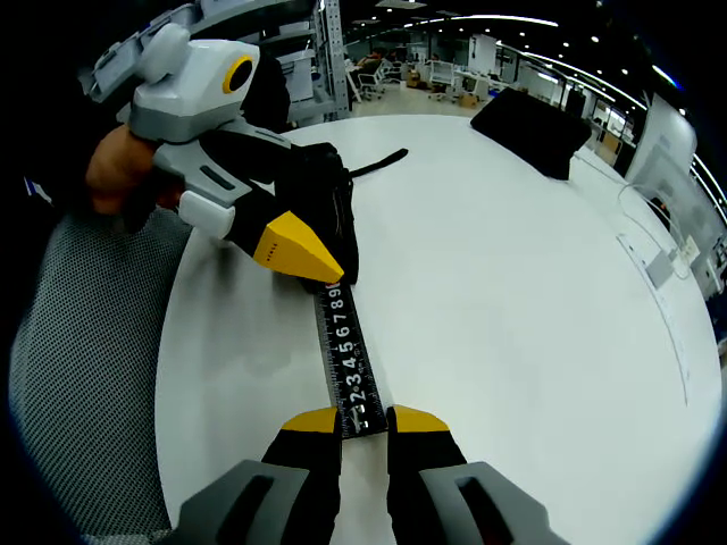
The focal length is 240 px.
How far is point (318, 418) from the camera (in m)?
0.087
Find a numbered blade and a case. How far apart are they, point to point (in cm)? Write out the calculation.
Numbered blade: pixel (343, 353), depth: about 11.8 cm
Case: pixel (332, 209), depth: about 13.0 cm
Difference in the image plane: about 7.8 cm
Depth difference = 13.0 - 11.8 = 1.2 cm
Total distance = sqrt(difference in the image plane^2 + depth difference^2) = sqrt(7.8^2 + 1.2^2) = 7.9 cm
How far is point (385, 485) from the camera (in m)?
0.098
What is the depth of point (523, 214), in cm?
20.6
